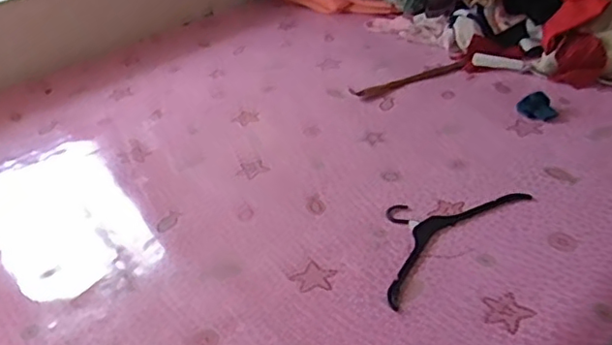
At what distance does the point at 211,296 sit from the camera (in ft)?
3.446

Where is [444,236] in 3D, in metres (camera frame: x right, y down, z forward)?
(0.255, 0.118, 1.113)

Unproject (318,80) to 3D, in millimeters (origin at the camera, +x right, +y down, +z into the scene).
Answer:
(35, -268, 1774)

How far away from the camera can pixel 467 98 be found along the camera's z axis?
1.581 metres

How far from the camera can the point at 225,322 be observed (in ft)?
3.262

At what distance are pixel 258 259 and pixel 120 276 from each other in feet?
0.850

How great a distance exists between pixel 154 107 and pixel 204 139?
27.1 centimetres

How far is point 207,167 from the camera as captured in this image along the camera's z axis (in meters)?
1.455

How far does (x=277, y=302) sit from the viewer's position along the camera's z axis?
1.018 m

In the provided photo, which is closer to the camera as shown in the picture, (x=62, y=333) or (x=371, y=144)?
(x=62, y=333)

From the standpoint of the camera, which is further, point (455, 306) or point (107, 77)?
point (107, 77)

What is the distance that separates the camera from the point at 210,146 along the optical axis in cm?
153.1

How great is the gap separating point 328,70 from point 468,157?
2.102 ft

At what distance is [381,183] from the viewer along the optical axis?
130.2cm

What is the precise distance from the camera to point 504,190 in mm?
1218

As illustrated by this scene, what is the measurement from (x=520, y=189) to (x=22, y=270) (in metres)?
1.005

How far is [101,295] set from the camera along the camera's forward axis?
109.9 cm

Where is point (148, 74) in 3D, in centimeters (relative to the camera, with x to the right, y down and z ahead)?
(-50.5, -31.5, 194.4)

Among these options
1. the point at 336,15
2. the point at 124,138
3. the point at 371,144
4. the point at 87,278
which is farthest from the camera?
the point at 336,15

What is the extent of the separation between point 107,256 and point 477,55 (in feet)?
3.610

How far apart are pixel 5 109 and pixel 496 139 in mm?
1403

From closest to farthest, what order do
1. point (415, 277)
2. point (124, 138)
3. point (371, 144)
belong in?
point (415, 277) < point (371, 144) < point (124, 138)

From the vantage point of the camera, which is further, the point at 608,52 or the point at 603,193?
the point at 608,52
